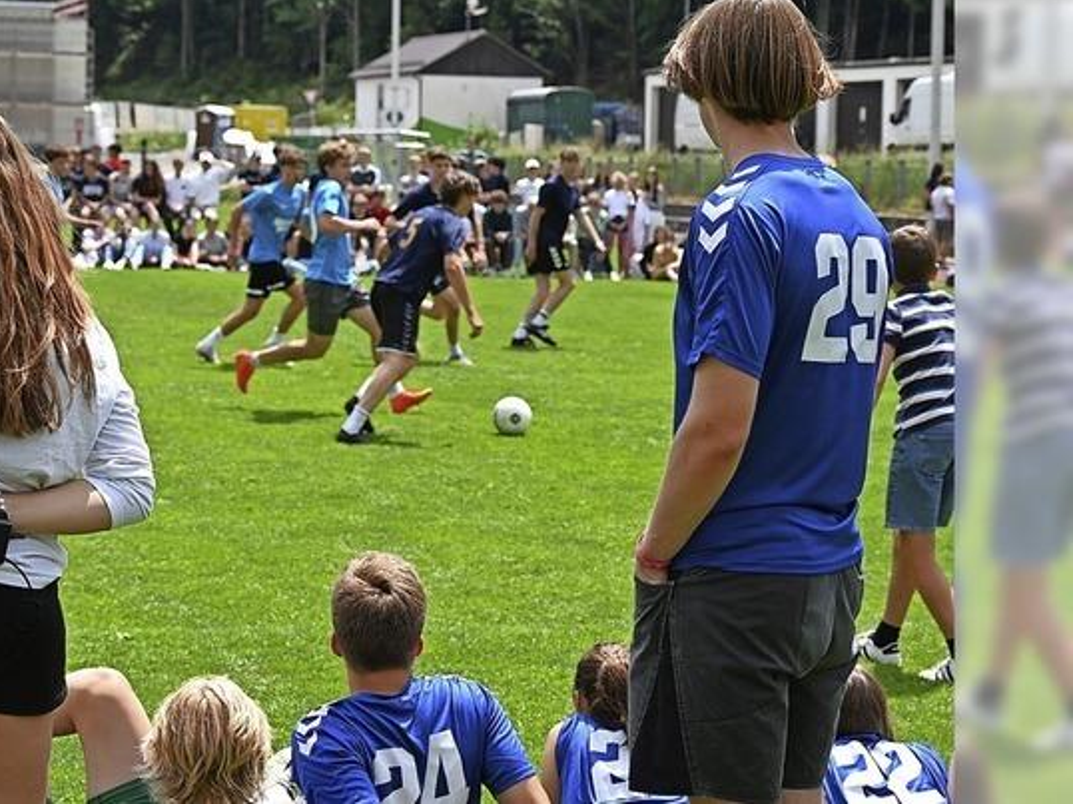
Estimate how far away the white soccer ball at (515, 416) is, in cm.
1346.9
